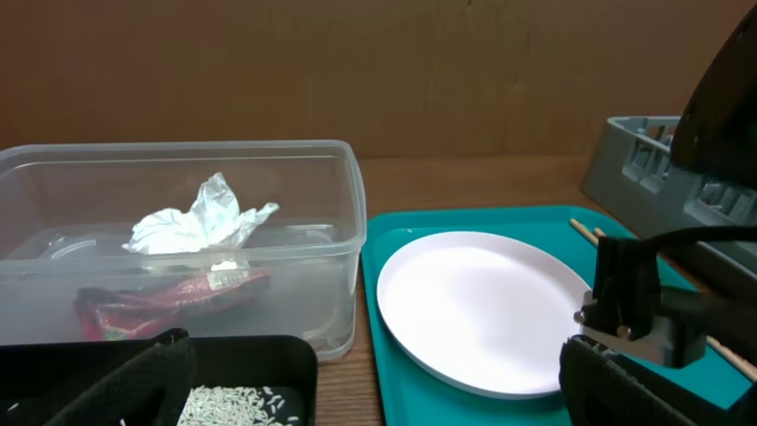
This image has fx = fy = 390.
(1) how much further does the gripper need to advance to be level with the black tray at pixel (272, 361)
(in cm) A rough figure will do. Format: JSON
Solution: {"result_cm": 12}
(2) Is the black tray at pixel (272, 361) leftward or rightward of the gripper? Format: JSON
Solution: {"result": "left"}
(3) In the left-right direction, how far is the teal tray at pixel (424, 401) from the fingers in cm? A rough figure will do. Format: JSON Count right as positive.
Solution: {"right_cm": 3}
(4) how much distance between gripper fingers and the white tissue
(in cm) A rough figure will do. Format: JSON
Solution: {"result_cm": 31}
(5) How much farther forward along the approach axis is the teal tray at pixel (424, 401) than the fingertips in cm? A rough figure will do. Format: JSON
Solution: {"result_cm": 11}
